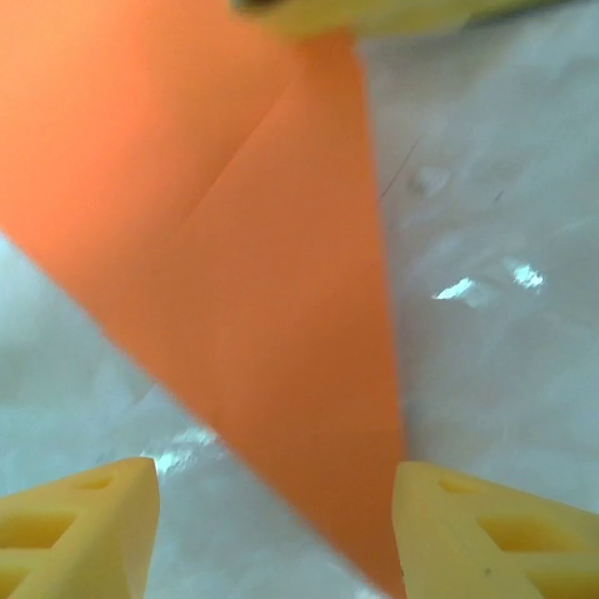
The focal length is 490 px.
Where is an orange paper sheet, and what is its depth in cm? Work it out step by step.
Pixel: (170, 155)
Edge pixels: (109, 334), (359, 77)
Size in pixels = √((359 − 109)² + (334 − 77)²) = 359 px
Physical size ≈ 9.8 cm
Distance from the camera = focal length × physical size / size in pixels = 490 × 9.8 / 359 = 13.4 cm
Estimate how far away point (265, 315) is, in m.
0.130
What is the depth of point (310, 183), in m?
0.129
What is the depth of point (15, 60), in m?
0.158
